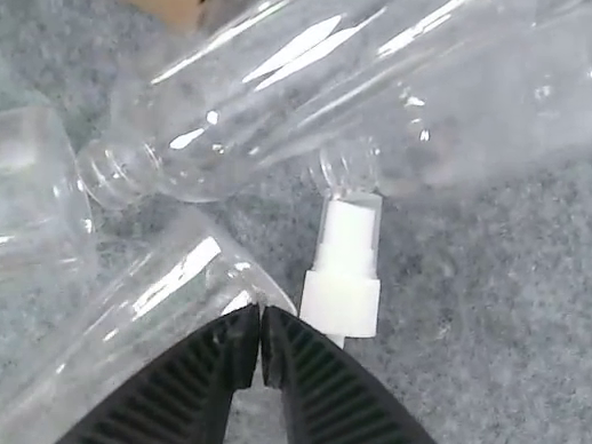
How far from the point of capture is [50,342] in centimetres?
15.0

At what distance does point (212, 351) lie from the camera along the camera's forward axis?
0.366ft

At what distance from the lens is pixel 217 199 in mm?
155

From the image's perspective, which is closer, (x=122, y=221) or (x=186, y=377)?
(x=186, y=377)

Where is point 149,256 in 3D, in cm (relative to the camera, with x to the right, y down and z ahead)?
(-4.4, 1.0, 15.4)

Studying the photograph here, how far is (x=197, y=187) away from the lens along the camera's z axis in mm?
153

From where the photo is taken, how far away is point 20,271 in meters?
0.146

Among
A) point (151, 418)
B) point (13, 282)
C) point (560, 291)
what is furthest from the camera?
point (560, 291)

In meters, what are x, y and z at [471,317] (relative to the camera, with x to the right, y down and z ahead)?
(0.059, 0.032, 0.172)

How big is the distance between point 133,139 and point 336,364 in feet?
0.284

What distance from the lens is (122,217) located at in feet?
0.493

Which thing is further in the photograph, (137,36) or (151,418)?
(137,36)

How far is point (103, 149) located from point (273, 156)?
4.9 centimetres

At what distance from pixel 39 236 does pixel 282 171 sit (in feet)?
0.238

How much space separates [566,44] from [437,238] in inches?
2.96

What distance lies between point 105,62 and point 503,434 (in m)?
0.175

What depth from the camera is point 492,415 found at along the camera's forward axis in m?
0.177

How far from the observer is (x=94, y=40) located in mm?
144

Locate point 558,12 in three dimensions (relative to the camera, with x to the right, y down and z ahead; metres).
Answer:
(0.084, -0.067, 0.169)

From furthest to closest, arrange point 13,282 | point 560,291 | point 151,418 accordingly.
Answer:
point 560,291 → point 13,282 → point 151,418

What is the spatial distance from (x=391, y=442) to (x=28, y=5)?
14.1 centimetres

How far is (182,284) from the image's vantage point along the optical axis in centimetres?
15.4

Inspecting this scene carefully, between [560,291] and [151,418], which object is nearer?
[151,418]
